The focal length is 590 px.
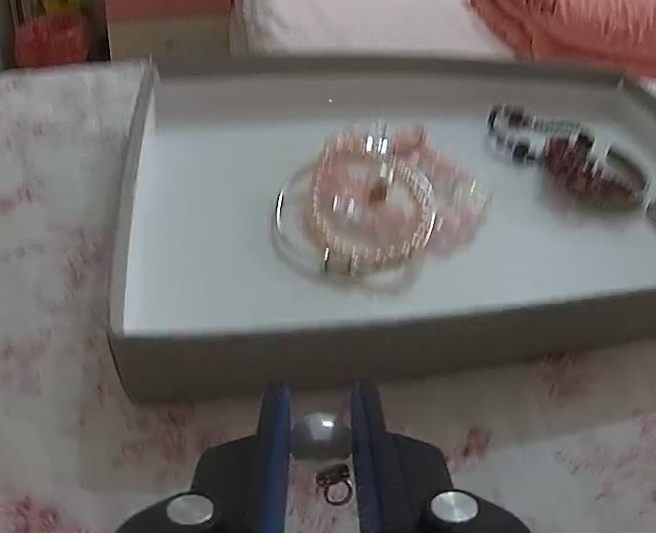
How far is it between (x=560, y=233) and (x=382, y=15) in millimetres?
1259

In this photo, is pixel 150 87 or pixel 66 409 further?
pixel 150 87

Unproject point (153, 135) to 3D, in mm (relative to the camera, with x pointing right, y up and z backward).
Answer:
(-95, 71, -301)

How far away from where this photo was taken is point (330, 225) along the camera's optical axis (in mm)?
256

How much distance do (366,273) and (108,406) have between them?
11.5cm

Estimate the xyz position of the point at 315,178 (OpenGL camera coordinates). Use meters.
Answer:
(-0.006, 0.041, -0.268)

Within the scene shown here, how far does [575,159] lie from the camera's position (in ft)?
0.959

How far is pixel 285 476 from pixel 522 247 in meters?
0.199

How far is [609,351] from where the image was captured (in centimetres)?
21.7

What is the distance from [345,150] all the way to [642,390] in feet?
0.559

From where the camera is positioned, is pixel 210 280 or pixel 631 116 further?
pixel 631 116

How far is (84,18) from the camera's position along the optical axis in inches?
70.08

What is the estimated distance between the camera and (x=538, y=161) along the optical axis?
0.317 metres

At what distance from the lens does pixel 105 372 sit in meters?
0.194

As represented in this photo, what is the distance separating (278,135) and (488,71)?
0.481 feet

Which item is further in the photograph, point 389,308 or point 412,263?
point 412,263

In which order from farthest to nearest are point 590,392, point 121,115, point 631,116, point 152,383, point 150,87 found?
point 631,116
point 121,115
point 150,87
point 590,392
point 152,383

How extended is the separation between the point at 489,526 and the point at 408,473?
0.060 feet

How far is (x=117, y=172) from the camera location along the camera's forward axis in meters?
0.284

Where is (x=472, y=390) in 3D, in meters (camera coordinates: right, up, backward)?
(0.051, -0.044, -0.200)

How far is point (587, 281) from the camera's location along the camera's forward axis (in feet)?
0.808

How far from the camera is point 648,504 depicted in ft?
0.543

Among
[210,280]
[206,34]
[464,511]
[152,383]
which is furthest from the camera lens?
[206,34]
